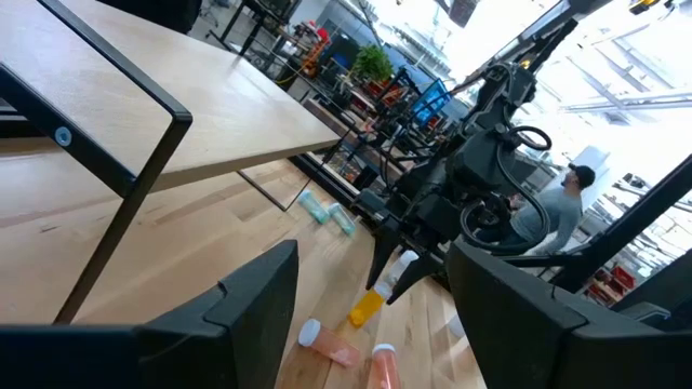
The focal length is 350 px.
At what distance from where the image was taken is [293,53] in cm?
434.5

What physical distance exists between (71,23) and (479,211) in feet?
1.302

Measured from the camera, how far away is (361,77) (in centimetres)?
204.0

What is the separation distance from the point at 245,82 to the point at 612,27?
13.390 ft

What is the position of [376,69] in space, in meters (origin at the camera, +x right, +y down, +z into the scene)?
(0.161, -0.719, 1.966)

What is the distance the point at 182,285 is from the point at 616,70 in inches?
178.71

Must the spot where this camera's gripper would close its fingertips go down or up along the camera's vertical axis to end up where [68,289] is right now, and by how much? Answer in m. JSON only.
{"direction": "down", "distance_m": 0.044}

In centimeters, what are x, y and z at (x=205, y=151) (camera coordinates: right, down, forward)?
(-7.9, -2.5, 19.4)

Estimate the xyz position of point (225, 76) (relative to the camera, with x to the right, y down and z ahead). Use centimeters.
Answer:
(-12.4, -12.2, 35.1)

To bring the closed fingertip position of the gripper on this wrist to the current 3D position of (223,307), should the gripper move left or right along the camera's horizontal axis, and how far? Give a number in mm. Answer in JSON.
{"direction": "left", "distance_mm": 33}

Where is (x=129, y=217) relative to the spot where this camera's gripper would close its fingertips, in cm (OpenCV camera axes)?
(-10.1, -1.1, 3.4)

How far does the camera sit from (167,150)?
0.443ft

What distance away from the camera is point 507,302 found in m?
0.076

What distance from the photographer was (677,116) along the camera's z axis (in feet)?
11.420

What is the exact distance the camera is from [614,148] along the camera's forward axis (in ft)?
12.718

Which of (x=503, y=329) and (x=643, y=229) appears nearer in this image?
(x=503, y=329)

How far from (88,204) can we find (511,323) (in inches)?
13.82

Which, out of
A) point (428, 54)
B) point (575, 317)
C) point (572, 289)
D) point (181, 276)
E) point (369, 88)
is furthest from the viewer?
point (428, 54)

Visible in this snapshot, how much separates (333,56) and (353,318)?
4.195 metres

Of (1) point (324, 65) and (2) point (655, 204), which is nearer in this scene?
(2) point (655, 204)

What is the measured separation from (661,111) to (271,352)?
4.819 meters

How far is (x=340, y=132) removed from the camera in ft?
5.940

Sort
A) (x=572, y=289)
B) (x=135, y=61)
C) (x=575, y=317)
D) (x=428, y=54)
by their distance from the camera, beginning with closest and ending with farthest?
(x=575, y=317), (x=135, y=61), (x=572, y=289), (x=428, y=54)

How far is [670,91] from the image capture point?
128.43 inches

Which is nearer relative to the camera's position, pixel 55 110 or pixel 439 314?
pixel 55 110

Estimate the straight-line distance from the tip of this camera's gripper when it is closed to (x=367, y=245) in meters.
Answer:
0.558

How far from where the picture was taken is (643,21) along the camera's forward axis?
2.955 m
